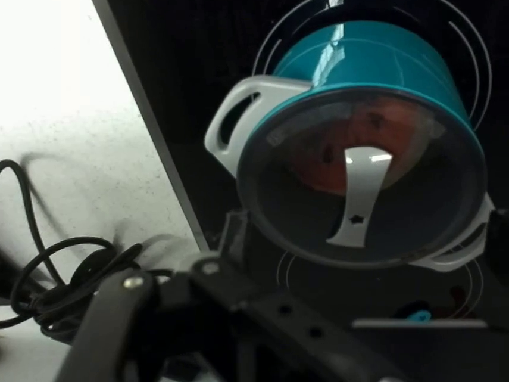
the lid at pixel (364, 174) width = 11.0 centimeters
